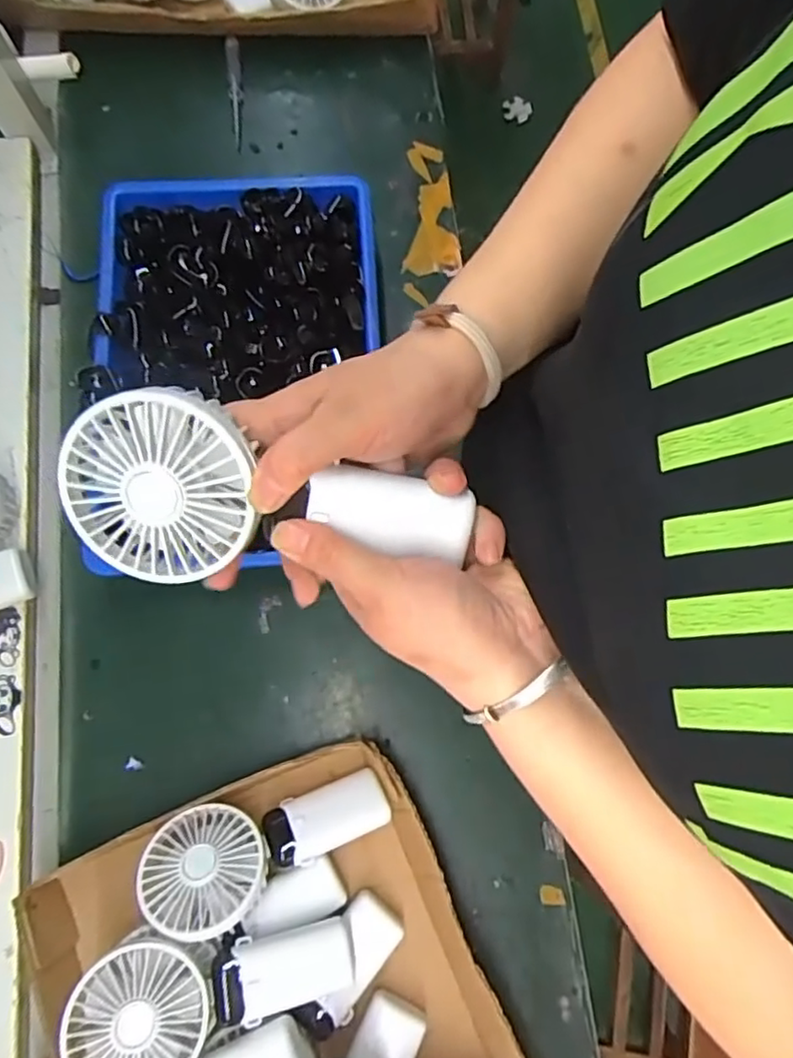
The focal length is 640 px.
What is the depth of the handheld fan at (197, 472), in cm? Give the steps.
Opposite edges: (59, 497), (473, 497)
Actual span across the view: about 19.5 cm
Span in pixels = 473 - 59 = 414 px
Depth = focal length * actual span / span in pixels = 640 * 19.5 / 414 = 30.1 cm
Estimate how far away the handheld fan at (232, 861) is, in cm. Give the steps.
Opposite edges: (145, 921), (366, 768)
Actual span across the view: about 20.6 cm
Span in pixels = sqrt((366 - 145)^2 + (921 - 768)^2) = 269 px
Depth = focal length * actual span / span in pixels = 640 * 20.6 / 269 = 49.0 cm
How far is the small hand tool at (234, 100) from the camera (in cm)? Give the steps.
Opposite edges: (229, 36), (240, 151)
Actual span across the view: about 12.6 cm
Span in pixels = sqrt((240 - 229)^2 + (151 - 36)^2) = 116 px
Depth = focal length * actual span / span in pixels = 640 * 12.6 / 116 = 69.5 cm
